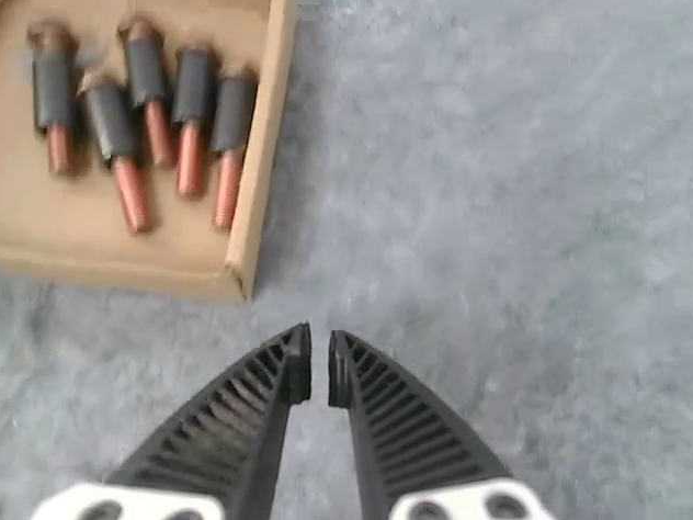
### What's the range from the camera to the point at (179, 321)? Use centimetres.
20.1 centimetres.

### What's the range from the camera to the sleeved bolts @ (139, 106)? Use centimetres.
23.0 centimetres.

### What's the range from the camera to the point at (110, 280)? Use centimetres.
19.6 centimetres.

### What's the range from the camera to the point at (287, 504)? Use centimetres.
17.7 centimetres.

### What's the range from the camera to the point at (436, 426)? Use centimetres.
9.5 centimetres.

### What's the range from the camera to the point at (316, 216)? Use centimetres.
21.7 centimetres.

